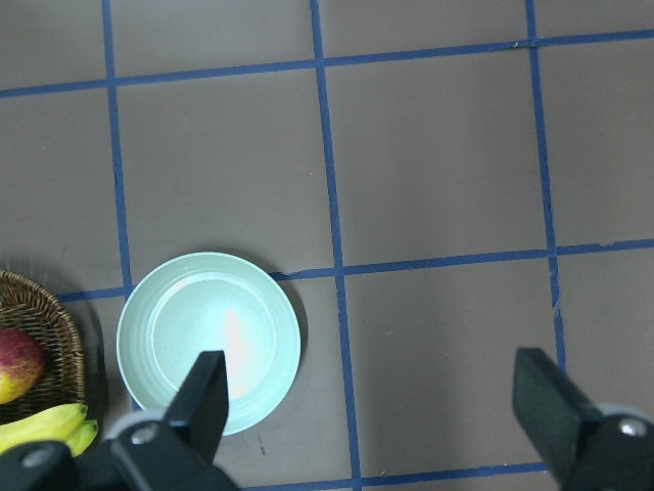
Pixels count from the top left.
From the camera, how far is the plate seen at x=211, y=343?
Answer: 52.9 centimetres
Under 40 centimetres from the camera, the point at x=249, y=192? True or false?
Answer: false
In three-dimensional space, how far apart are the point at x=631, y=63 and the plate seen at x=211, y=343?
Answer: 56.7 centimetres
